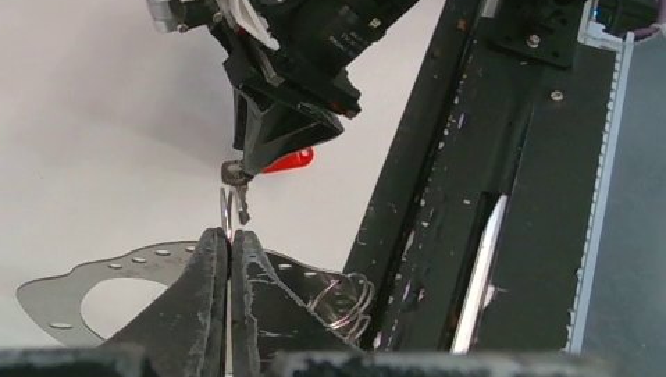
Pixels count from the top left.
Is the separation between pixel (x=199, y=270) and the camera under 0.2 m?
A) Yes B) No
A
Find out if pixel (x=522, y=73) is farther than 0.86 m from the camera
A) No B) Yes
A
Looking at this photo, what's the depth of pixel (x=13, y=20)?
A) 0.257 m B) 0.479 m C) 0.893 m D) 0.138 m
B
